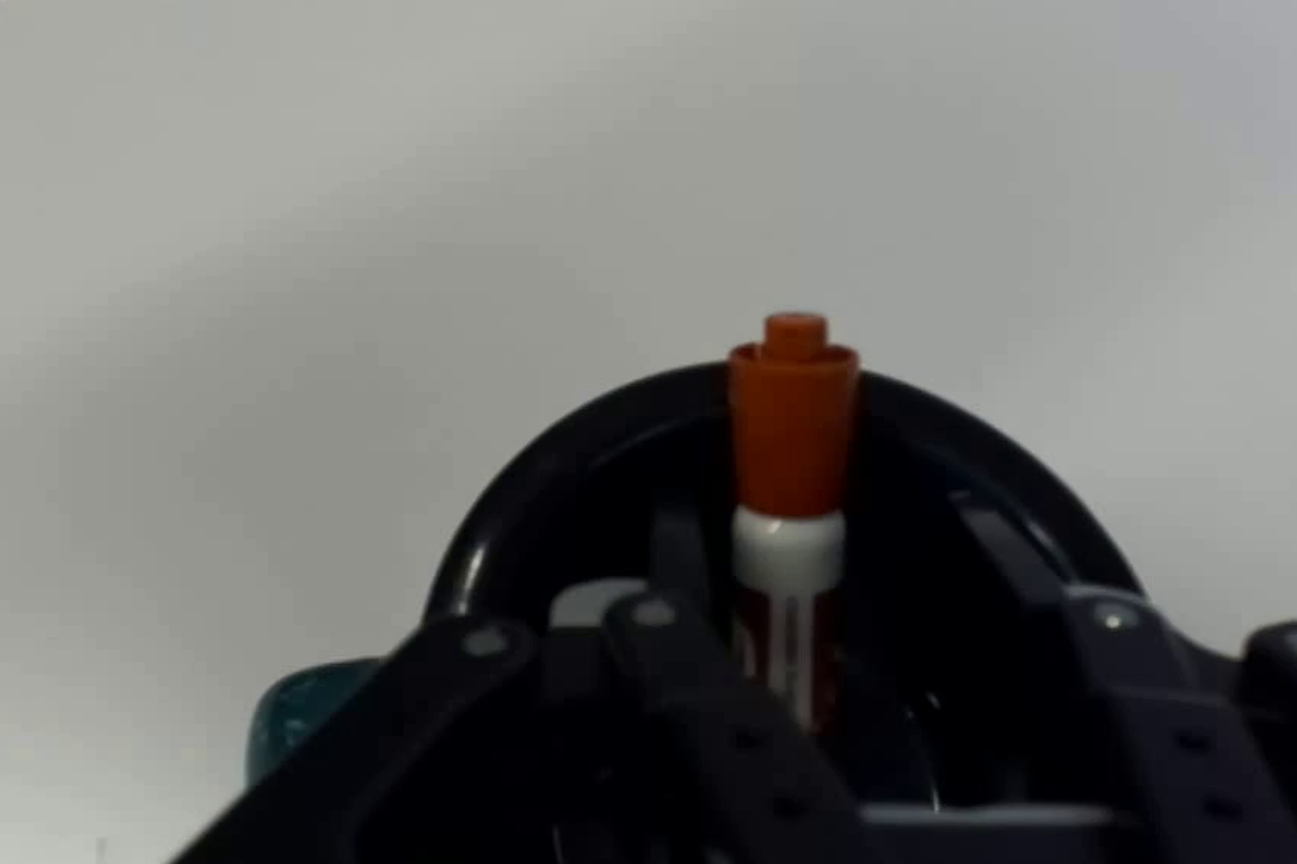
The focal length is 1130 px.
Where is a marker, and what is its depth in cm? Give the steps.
Pixel: (795, 371)
Edge pixels: (733, 517), (844, 525)
Size in the image = √((844 − 733)² + (525 − 517)²) = 111 px
True size ≈ 1.6 cm
Distance from the camera = focal length × true size ÷ size in the image = 1130 × 1.6 ÷ 111 = 16.3 cm
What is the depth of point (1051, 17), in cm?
34.9
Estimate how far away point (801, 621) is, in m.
0.162
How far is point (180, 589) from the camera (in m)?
0.256
